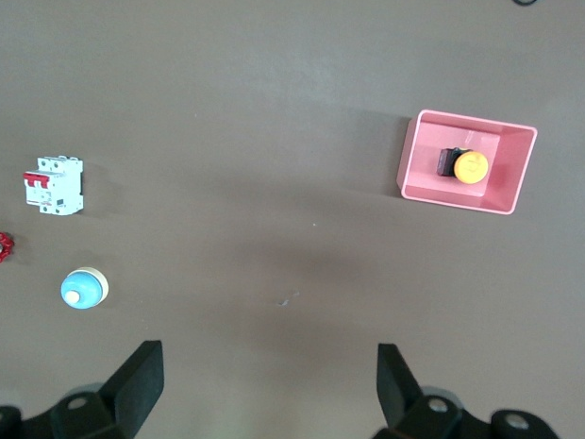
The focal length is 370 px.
Operator: For this image, is the surface at (526,330) less than 200 millimetres away from the camera? Yes or no?
Robot: no
Operator: From this vantage point, how far off is the surface at (251,137)? No need to be exact. Write numbers in words.
Robot: five hundred seventeen millimetres
Operator: Find the distance between the surface at (526,330) and the surface at (464,424). No need to be exact. Write numbers in words.
Robot: five hundred seventy-nine millimetres
Operator: The surface at (464,424) further away than the surface at (290,116)? Yes or no?
Robot: no
Operator: Between the surface at (487,223) and the surface at (288,230), what's the distance? No need to be exact. Write numbers in words.
Robot: two hundred ninety-three millimetres
